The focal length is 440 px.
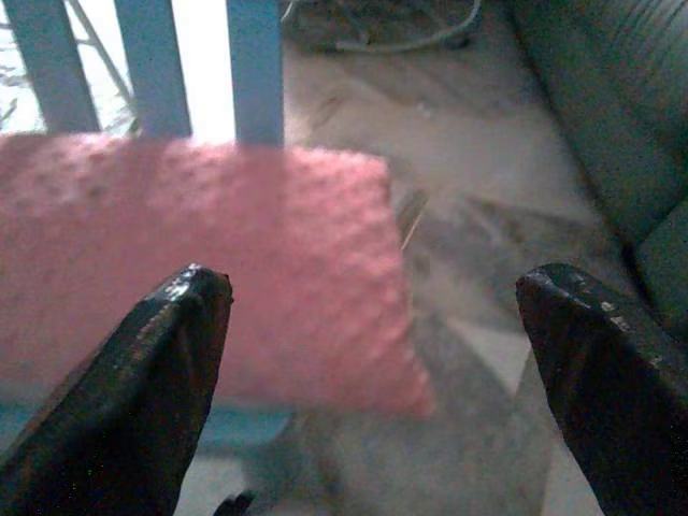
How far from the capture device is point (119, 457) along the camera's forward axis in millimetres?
58

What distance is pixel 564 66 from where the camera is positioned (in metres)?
0.91

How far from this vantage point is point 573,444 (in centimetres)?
8.0

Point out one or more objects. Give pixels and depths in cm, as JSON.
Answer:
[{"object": "pillow", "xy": [195, 247], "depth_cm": 29.1}]

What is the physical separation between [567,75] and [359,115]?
0.45 meters

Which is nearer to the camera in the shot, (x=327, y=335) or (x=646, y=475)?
(x=646, y=475)

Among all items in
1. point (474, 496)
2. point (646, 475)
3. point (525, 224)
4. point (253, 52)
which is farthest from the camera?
point (525, 224)

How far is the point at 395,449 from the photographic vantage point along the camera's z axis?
0.57 metres

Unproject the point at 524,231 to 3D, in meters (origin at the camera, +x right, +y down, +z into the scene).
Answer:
(0.349, -0.044, 0.832)

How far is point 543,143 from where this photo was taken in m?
0.99

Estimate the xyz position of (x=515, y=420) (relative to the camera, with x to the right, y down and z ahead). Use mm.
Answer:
(244, 235, 610)

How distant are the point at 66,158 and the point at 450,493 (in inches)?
21.62

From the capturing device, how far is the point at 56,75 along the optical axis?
0.39m

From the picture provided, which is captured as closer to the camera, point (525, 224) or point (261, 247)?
point (261, 247)

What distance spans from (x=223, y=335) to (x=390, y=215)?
0.892 feet

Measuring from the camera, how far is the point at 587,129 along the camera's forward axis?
82.8 cm

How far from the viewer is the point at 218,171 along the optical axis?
1.097 feet

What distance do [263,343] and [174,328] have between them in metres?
0.20
